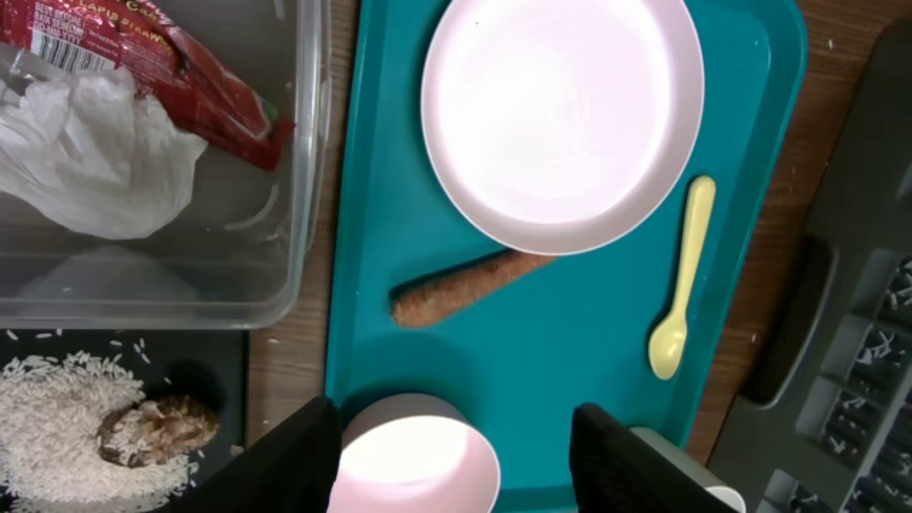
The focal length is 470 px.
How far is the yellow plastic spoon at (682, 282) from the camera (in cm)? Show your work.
Real size ≈ 15.7 cm
Edges: (658, 375), (710, 178)
Size in the image = √((710 - 658)² + (375 - 178)²) = 204 px
Depth = focal length · real size / size in the image = 470 · 15.7 / 204 = 36.2 cm
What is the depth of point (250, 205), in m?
0.27
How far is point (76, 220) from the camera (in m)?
0.23
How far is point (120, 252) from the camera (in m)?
0.25
